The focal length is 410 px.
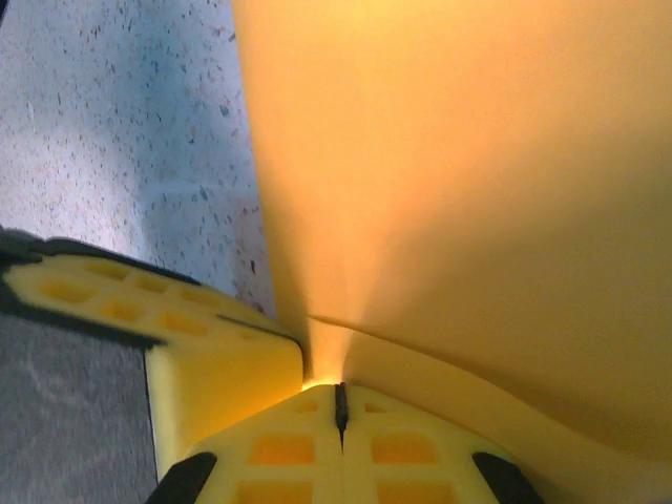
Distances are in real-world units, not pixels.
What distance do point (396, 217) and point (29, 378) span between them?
68 mm

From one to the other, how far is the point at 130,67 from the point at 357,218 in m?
0.112

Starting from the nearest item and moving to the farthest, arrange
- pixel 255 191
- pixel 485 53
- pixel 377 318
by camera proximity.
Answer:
pixel 485 53 < pixel 377 318 < pixel 255 191

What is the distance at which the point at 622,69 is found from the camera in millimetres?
51

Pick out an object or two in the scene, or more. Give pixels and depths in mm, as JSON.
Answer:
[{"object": "paper", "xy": [473, 158], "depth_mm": 64}]

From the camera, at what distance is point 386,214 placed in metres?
0.078

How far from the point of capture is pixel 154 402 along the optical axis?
7.2 centimetres

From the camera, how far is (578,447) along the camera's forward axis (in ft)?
0.201

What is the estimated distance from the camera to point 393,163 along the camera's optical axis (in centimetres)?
7.5

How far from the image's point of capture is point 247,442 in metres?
0.066

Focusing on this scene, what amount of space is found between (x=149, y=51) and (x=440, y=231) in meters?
0.116

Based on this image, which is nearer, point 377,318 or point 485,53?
point 485,53

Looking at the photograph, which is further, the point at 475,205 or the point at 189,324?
the point at 189,324

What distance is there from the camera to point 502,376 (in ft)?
0.221

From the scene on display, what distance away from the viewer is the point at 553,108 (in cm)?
5.6

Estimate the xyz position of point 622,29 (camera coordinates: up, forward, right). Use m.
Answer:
(0.028, 0.050, 0.035)

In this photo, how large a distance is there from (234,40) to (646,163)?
9.1 cm

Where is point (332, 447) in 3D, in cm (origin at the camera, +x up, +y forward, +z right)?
(-3.0, 6.4, -0.1)
